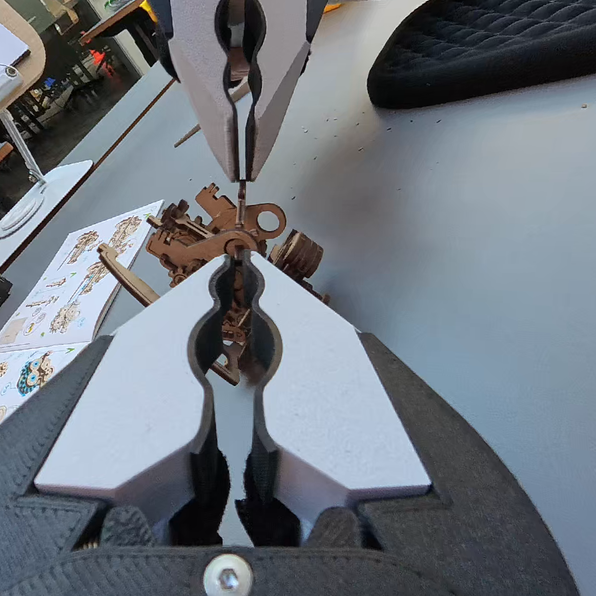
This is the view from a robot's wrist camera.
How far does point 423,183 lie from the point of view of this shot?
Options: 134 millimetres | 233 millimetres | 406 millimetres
233 millimetres
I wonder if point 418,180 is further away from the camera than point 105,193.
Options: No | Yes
No
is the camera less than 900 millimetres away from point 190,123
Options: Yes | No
Yes
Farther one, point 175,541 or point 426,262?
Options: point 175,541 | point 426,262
point 426,262
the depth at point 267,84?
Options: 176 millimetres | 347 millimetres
176 millimetres
